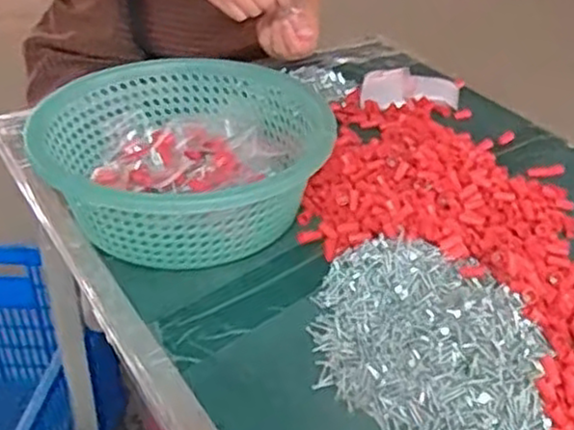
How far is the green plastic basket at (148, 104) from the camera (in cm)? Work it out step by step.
Endpoints: (23, 142), (335, 142)
Real span ~ 30.0 cm
Span in pixels = 335 - 23 = 312 px
Focal length ~ 720 px
Distance = focal length * real span / span in pixels = 720 * 30.0 / 312 = 69.2 cm
